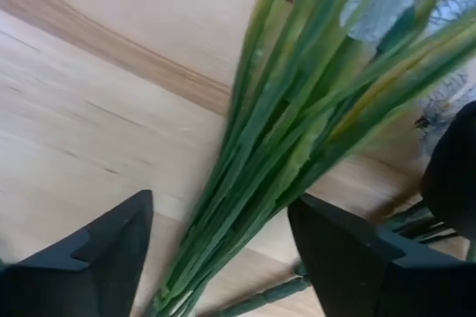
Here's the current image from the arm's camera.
the dark tulip less than 4 cm from the end effector fingertips
(Y/N) Answer: N
